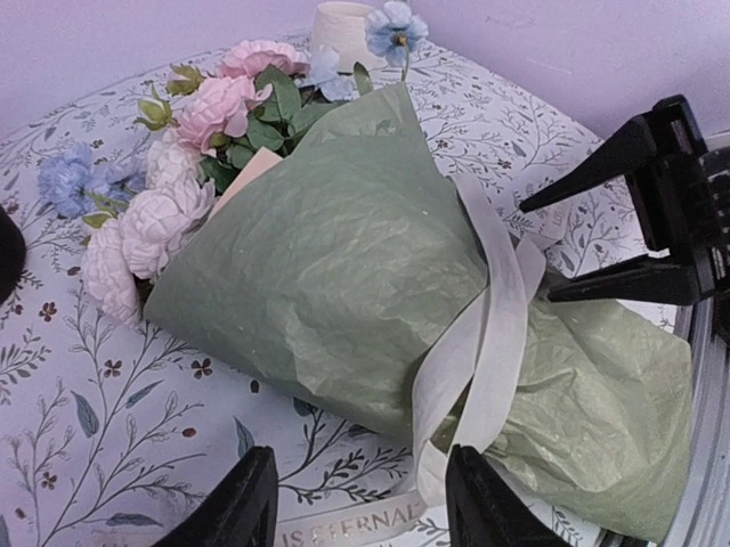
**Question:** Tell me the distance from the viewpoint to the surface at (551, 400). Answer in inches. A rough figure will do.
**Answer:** 7 inches

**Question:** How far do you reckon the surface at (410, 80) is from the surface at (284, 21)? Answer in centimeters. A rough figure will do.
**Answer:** 26 centimeters

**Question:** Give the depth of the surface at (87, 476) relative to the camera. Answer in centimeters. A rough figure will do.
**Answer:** 17 centimeters

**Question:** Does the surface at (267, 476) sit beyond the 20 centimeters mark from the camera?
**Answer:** no

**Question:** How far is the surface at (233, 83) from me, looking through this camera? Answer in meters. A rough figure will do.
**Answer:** 0.22 meters

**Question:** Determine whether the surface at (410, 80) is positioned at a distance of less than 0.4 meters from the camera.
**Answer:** no

